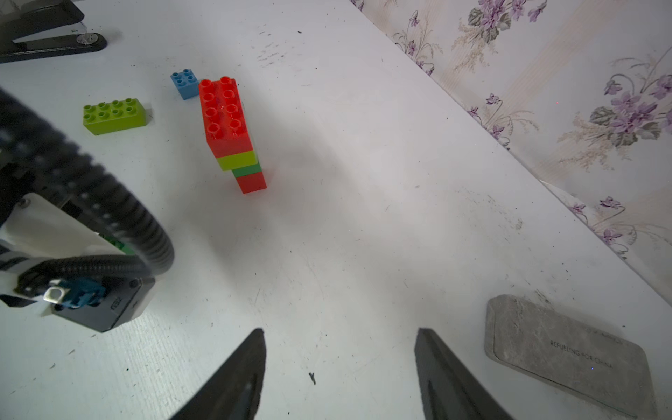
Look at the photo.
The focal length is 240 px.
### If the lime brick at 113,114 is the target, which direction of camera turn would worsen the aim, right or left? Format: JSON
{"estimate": "right"}

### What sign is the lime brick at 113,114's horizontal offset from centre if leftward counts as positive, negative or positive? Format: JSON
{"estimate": "positive"}

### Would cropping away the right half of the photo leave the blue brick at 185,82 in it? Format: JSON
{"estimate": "yes"}

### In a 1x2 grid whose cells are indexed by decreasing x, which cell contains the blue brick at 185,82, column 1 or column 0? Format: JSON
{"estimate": "column 1"}

